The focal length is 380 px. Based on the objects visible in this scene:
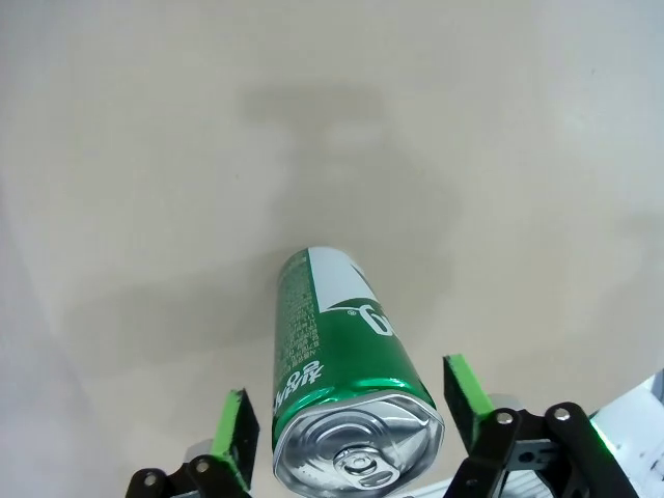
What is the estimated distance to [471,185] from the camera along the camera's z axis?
209mm

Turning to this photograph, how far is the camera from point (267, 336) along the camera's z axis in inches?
8.41

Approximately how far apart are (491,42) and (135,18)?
20.2 centimetres

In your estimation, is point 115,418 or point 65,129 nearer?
point 65,129

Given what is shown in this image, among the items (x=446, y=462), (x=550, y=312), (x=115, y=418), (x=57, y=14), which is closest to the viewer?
(x=57, y=14)

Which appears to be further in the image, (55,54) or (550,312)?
(550,312)

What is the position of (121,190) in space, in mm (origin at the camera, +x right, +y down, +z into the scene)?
(-107, -35, 176)

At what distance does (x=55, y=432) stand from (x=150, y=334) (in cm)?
13.3

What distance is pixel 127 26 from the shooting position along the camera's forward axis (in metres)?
0.15

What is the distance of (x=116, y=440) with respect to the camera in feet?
0.72

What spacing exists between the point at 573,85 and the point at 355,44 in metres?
0.16

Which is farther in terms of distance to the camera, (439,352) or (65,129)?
(439,352)

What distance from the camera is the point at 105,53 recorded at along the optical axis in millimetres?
153

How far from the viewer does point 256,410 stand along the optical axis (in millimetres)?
229

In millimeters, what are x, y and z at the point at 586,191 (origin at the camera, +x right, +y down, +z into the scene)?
(190, -48, 225)

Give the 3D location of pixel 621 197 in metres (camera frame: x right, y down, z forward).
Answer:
(0.238, -0.048, 0.233)

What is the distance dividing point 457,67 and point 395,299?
0.14m

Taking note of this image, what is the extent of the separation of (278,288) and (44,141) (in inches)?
6.23

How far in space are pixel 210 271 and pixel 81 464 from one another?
0.672ft

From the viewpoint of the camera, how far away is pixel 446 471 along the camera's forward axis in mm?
285

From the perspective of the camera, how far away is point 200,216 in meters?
0.19

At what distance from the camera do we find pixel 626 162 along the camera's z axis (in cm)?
22.5

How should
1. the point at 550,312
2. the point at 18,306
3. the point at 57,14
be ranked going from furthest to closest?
the point at 550,312
the point at 18,306
the point at 57,14
